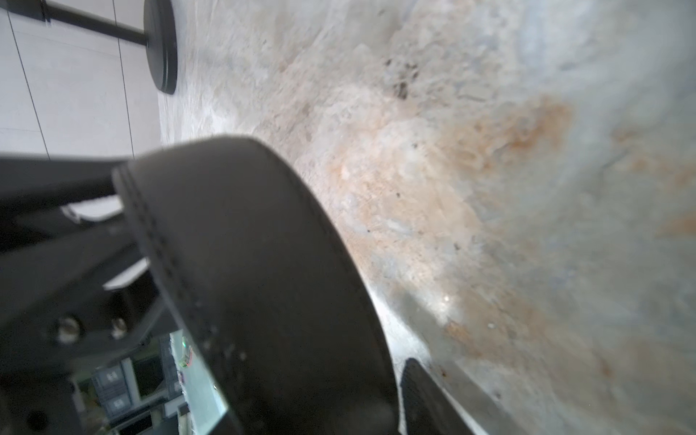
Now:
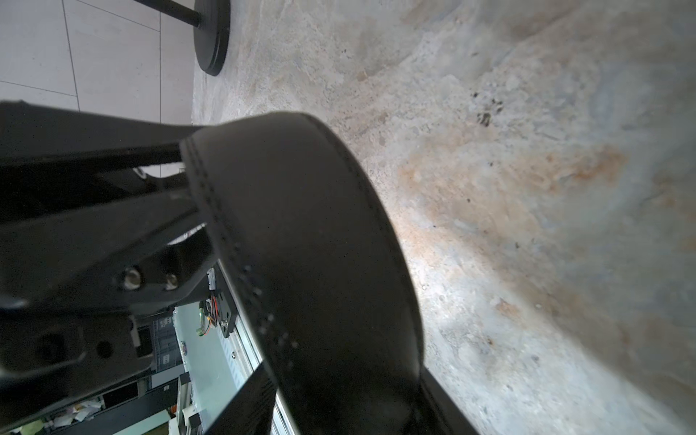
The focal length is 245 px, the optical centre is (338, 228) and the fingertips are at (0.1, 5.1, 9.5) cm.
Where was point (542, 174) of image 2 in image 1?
[472, 150]
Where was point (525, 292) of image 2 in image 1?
[473, 308]
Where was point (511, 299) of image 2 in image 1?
[459, 318]
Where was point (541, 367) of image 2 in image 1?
[504, 407]
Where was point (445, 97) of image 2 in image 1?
[360, 72]
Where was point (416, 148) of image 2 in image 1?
[340, 139]
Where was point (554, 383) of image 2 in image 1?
[523, 430]
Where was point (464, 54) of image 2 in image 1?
[371, 15]
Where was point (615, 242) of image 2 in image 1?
[574, 232]
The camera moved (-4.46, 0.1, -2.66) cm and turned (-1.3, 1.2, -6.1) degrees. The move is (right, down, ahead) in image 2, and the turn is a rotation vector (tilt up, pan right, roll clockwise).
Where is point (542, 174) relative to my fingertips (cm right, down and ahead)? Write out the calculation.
Same point in image 1: (472, 150)
Lens distortion: small
Corrected for the turn = (472, 150) rotated by (1.3, -1.2, 6.1) degrees = (474, 159)
Parallax in x = 474 − 542 = -68 px
Pixels from centre = 474 − 338 = 136 px
Depth = (focal length × move right − pixels from centre × move ahead) / parallax = (245 × (-4.46) − 136 × (-2.66)) / (-68) = (-1092.7 − (-361.76)) / (-68) = -730.94 / (-68) = 10.7 cm
Right of the camera ≈ 9.0 cm
Down from the camera ≈ -2.2 cm
From the fingertips = (right, down, depth) − fingertips = (9.0, -2.2, 10.7) − (0.1, 5.1, 9.5) = (8.9, -7.3, 1.2) cm
Between the fingers? no
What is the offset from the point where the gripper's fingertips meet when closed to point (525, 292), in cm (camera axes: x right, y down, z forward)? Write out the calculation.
Same point in image 1: (473, 308)
Lens distortion: small
Corrected for the turn = (473, 308) rotated by (1.3, -1.2, 6.1) degrees = (457, 314)
Parallax in x = 457 − 525 = -68 px
Pixels from centre = 457 − 338 = 119 px
Depth = (focal length × move right − pixels from centre × move ahead) / parallax = (245 × (-4.46) − 119 × (-2.66)) / (-68) = (-1092.7 − (-316.54)) / (-68) = -776.16 / (-68) = 11.4 cm
Right of the camera ≈ 8.7 cm
Down from the camera ≈ 2.8 cm
From the fingertips = (right, down, depth) − fingertips = (8.7, 2.8, 11.4) − (0.1, 5.1, 9.5) = (8.6, -2.3, 1.9) cm
Between the fingers? no
